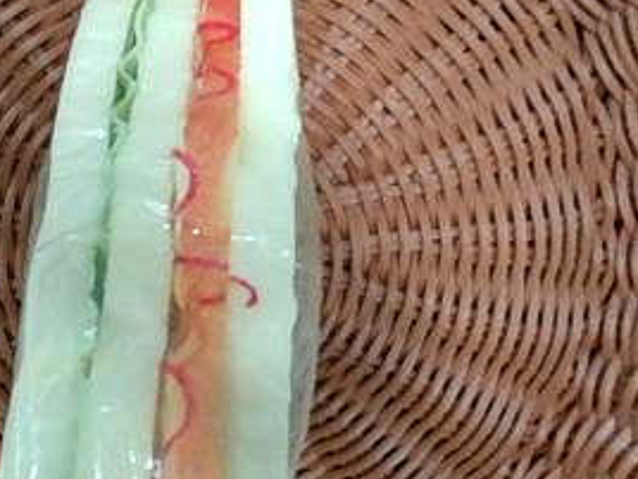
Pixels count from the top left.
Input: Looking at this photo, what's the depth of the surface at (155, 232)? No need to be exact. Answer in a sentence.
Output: It's roughly 168 mm from the lens.
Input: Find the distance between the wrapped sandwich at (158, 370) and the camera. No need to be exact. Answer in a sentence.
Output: The wrapped sandwich at (158, 370) sits about 156 mm away.
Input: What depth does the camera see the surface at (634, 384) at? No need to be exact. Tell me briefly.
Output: Approximately 254 mm.
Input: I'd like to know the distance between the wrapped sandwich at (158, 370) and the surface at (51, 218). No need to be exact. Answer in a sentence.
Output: I'd say 39 mm.
